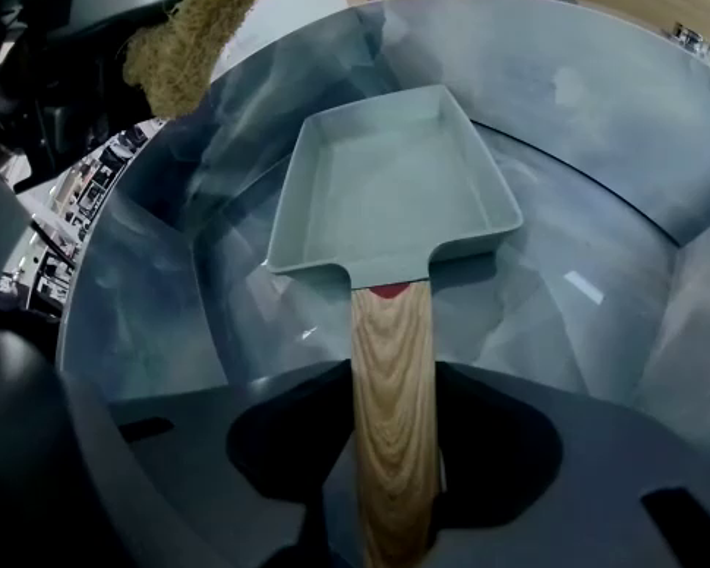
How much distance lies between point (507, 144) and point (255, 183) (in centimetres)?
29.6

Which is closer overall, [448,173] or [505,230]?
[505,230]

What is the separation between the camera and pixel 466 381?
0.069 metres

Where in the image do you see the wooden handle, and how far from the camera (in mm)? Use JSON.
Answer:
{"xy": [395, 434], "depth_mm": 81}

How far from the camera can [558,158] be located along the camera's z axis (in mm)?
127

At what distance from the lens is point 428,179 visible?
170 mm

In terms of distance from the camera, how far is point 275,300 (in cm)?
18.3

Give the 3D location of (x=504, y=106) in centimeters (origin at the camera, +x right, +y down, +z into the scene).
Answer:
(13.1, -16.3, 13.4)

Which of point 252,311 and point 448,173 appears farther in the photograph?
point 252,311

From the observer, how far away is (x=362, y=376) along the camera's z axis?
9.8 cm

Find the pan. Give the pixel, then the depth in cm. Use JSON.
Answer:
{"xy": [387, 176], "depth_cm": 18.8}

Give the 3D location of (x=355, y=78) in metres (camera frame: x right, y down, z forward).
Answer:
(-0.013, -0.269, 0.224)

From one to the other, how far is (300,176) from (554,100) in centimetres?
22.9

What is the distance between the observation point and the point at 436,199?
159 mm

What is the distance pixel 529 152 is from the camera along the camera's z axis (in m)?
0.145

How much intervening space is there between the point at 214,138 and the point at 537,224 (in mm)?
326

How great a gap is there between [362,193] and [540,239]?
0.500ft

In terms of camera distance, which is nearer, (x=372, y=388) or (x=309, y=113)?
(x=372, y=388)

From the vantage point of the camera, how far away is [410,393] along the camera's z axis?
0.087 meters
